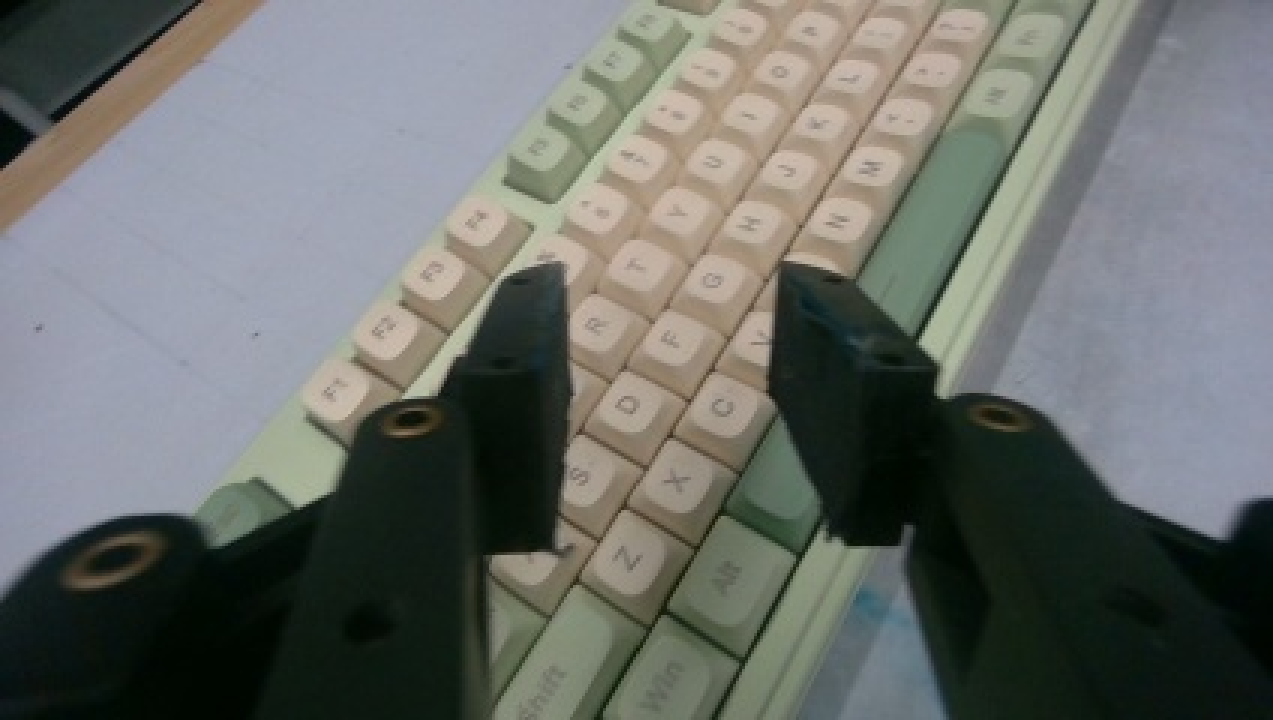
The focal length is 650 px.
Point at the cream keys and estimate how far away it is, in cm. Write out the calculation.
Location: (662, 352)
Edges: (645, 334), (708, 370)
Size in the image = √((708 − 645)² + (370 − 334)²) = 73 px
Actual size ≈ 1.7 cm
Depth = focal length × actual size ÷ size in the image = 650 × 1.7 ÷ 73 = 15.1 cm
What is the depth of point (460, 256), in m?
0.175
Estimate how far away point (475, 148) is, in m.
0.248
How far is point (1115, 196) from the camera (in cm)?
17.9
